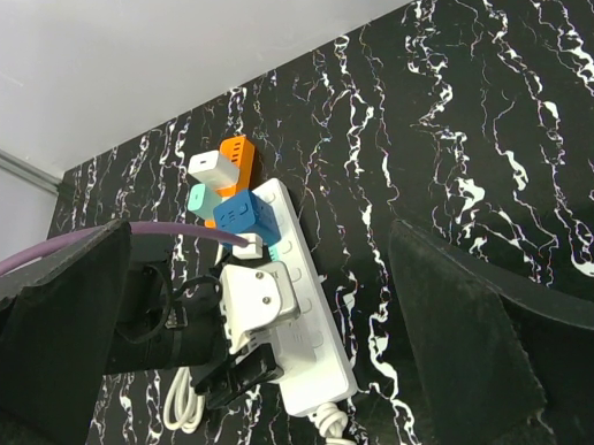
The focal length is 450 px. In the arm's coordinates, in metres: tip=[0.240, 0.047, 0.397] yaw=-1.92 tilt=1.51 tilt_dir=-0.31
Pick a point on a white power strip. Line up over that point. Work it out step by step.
White power strip: pixel (326, 381)
Going straight down, the gripper lands at: (492, 398)
Offset right in the picture ≈ -0.152 m
Offset up in the picture ≈ 0.029 m
Picture right, in the arm's axes = (cos(yaw), sin(yaw)) = (cos(-1.92), sin(-1.92)) = (-0.342, -0.940)
Picture up, in the arm's axes = (-sin(yaw), cos(yaw)) = (0.940, -0.342)
Move = offset right × picture right + offset up × picture up = -0.152 × (-0.342, -0.940) + 0.029 × (0.940, -0.342) = (0.079, 0.133) m
Goal = tip + move = (0.240, 0.047) + (0.079, 0.133) = (0.319, 0.180) m
Length of the move = √(0.079² + 0.133²) = 0.155 m
Lined up to begin with (within 0.02 m)? 0.155 ≥ 0.02, so no
